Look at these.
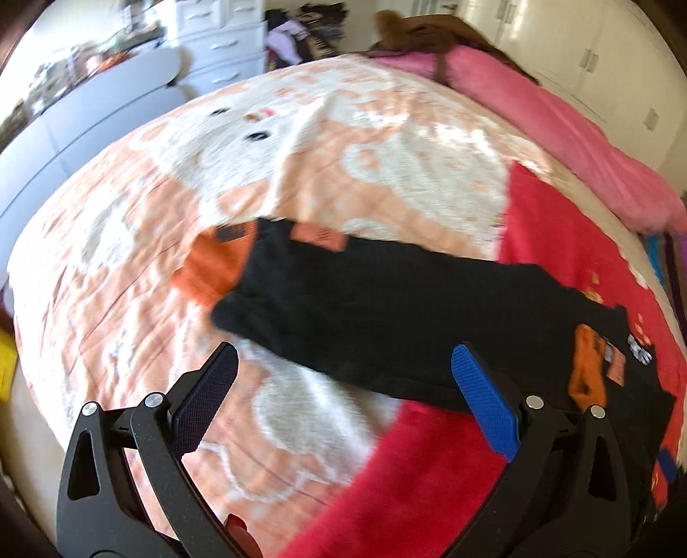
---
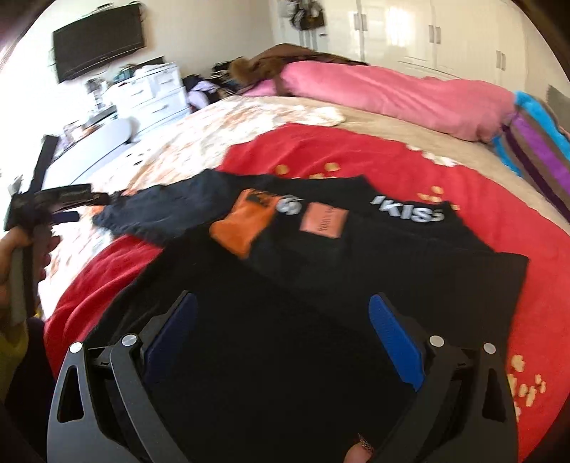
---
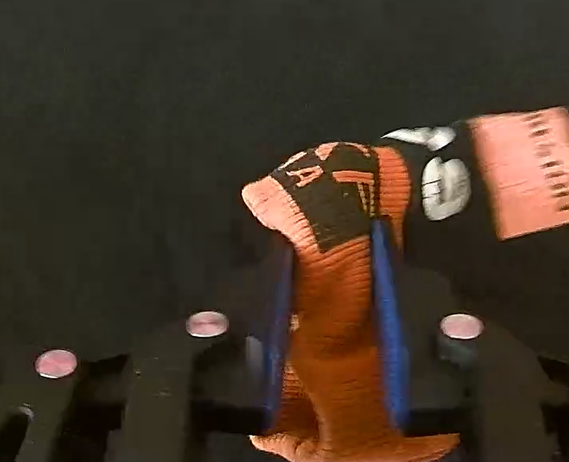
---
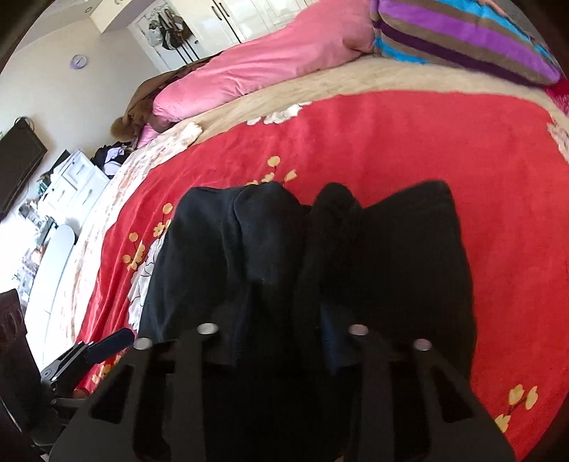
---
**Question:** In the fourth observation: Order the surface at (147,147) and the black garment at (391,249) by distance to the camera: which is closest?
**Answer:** the black garment at (391,249)

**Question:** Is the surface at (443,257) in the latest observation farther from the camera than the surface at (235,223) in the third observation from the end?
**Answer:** no

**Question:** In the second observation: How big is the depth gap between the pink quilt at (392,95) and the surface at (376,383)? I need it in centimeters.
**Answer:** 40.1 centimetres

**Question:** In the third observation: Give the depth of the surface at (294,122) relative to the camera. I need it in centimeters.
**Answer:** 13.5 centimetres

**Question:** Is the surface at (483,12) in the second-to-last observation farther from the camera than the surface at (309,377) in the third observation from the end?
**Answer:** yes

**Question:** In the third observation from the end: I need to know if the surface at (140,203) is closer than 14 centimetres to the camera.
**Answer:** no

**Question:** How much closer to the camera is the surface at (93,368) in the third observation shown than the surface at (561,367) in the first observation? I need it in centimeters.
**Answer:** 7.6 centimetres

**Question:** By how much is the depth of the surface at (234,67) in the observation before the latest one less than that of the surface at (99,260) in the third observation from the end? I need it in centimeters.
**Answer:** 8.2 centimetres

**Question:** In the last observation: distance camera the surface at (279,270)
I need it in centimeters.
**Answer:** 10.9 centimetres

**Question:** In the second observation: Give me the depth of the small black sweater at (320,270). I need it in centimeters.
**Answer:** 19.6 centimetres

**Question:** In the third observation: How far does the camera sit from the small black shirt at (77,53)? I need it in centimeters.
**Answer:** 12.6 centimetres

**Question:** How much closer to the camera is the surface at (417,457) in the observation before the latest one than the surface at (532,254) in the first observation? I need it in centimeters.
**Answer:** 11.3 centimetres

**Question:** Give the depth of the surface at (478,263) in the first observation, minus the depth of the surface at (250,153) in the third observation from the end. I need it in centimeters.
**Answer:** -14.9 centimetres

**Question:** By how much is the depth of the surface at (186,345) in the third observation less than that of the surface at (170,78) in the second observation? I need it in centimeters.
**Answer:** 106.9 centimetres

